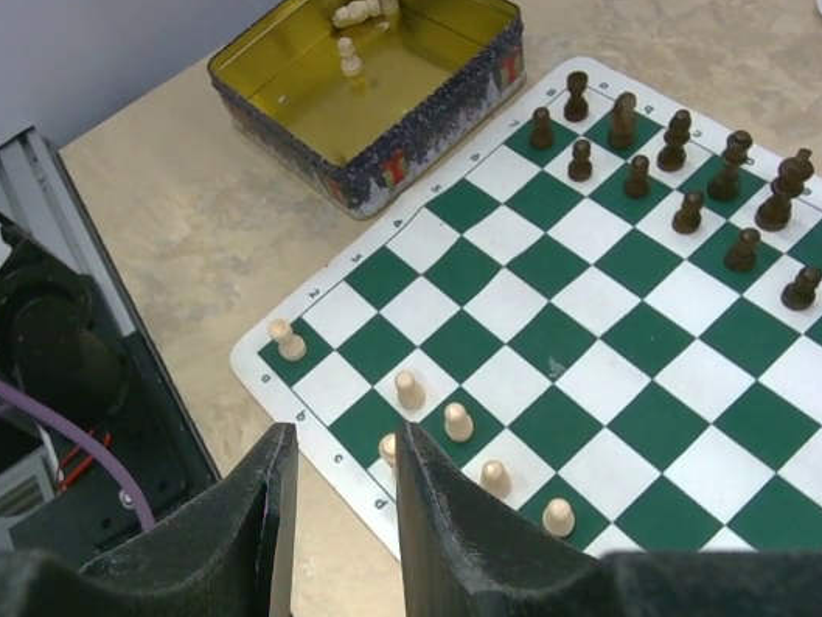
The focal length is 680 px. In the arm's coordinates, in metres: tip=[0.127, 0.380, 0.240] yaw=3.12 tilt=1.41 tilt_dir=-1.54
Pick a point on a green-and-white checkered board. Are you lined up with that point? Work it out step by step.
Green-and-white checkered board: at (676, 403)
Where the gripper would land, going straight down: (464, 606)
Gap right in the image ≈ 0.121 m
Gap up in the image ≈ 0.099 m
Image right, in the arm's axes = (cos(yaw), sin(yaw)) = (cos(3.12), sin(3.12)) = (-1.000, 0.022)
Image up, in the arm's axes = (-sin(yaw), cos(yaw)) = (-0.022, -1.000)
Move = gap right × image right + gap up × image up = 0.121 × (-1.000, 0.022) + 0.099 × (-0.022, -1.000) = (-0.123, -0.096) m
Target = tip + move = (0.127, 0.380) + (-0.123, -0.096) = (0.004, 0.284) m
Length of the move = √((-0.123)² + (-0.096)²) = 0.156 m
Lined up (within 0.02 m)? 0.156 ≥ 0.02, so no
